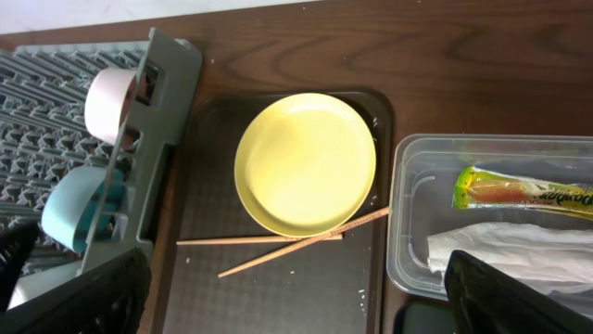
> In the photo, is the dish rack at (x=48, y=72) further right or further left than the plate at (x=306, y=159)?
[A] right [B] left
[B]
> If the robot picked up the dish rack at (x=48, y=72) and carried it to the plate at (x=306, y=159), would that object end up farther from the camera or closer to it than where it started?
[A] farther [B] closer
[B]
> Based on the image, is the plate at (x=306, y=159) more than 10 cm across?
[A] Yes [B] No
[A]
> Which way does the dish rack at (x=48, y=72) have to go in the picture to reach the plate at (x=306, y=159)? Up or down?
[A] down [B] up
[A]
